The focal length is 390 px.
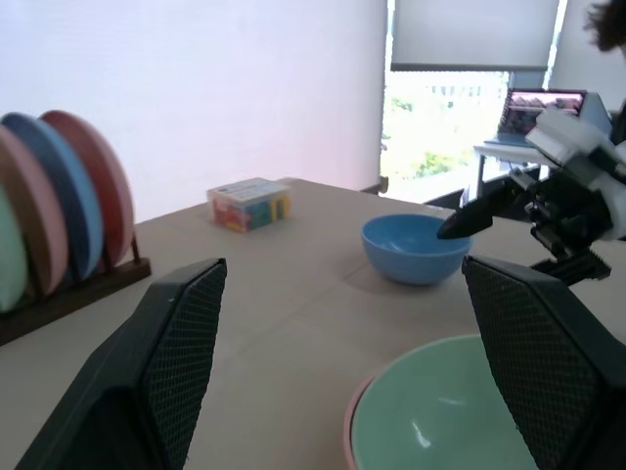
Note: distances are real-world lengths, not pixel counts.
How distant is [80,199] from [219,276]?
0.38 meters

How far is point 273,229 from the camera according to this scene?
631mm

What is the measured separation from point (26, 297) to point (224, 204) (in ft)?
1.02

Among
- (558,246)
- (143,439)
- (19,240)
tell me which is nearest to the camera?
(143,439)

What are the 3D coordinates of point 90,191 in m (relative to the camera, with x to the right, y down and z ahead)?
(-0.243, -0.049, 0.415)

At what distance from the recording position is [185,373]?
7.2 cm

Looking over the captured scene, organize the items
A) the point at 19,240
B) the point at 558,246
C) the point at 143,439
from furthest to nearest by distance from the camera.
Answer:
1. the point at 19,240
2. the point at 558,246
3. the point at 143,439

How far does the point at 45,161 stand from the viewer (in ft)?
1.28

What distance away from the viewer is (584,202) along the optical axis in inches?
10.61

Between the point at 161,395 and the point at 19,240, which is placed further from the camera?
the point at 19,240

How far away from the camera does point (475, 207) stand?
1.072 ft

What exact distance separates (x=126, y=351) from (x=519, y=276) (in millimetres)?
74

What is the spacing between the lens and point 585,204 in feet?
0.88

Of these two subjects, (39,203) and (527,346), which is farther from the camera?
(39,203)

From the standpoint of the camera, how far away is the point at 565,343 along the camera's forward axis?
6.4 centimetres

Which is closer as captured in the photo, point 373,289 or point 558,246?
point 558,246

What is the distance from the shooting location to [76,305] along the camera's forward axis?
17.02 inches

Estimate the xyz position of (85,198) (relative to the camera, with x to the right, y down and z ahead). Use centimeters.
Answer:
(-24.4, -4.1, 40.7)

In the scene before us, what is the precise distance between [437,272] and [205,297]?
38.5cm

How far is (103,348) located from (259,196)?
59.4 cm

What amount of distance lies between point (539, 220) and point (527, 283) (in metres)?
0.25

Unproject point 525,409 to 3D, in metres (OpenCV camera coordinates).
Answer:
(0.041, 0.034, 0.075)

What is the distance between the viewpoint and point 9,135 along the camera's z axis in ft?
1.22
